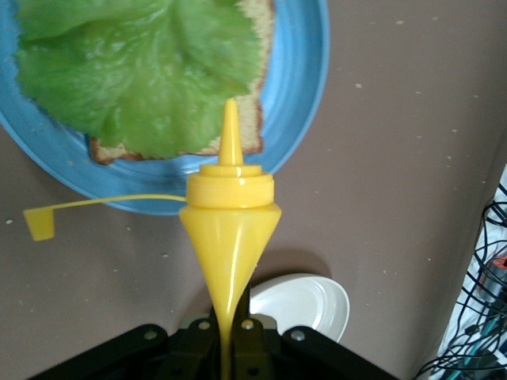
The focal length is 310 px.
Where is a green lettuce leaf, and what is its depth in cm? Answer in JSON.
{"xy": [139, 74], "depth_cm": 16.5}
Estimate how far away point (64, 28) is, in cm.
14.3
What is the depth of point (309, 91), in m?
0.227
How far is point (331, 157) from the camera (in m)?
0.295
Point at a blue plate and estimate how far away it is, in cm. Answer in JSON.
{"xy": [299, 55], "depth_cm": 21.8}
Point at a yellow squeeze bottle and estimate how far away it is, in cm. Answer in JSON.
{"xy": [230, 217], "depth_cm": 11.9}
